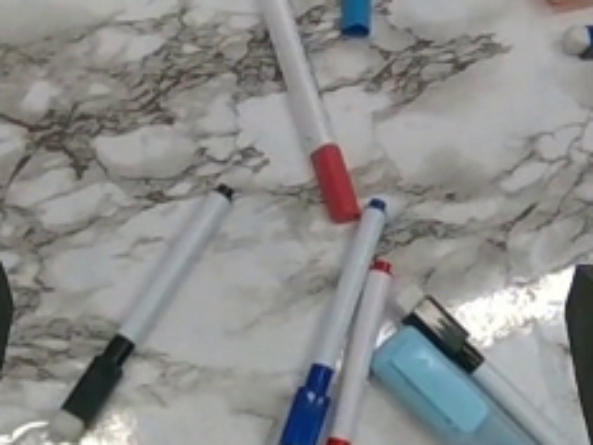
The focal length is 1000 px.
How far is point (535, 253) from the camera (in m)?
0.41
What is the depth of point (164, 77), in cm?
41.4
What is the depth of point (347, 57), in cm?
43.1
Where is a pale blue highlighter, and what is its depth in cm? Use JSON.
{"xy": [421, 380], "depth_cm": 37.0}
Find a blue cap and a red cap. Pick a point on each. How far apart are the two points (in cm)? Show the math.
Blue cap: at (304, 425), depth ≈ 36.1 cm
Red cap: at (332, 171), depth ≈ 40.1 cm
Gap across the image ≈ 9.2 cm
Depth gap = 40.1 - 36.1 = 4.0 cm
Distance = sqrt(gap across the image^2 + depth gap^2) = sqrt(9.2^2 + 4.0^2) = 10.0 cm
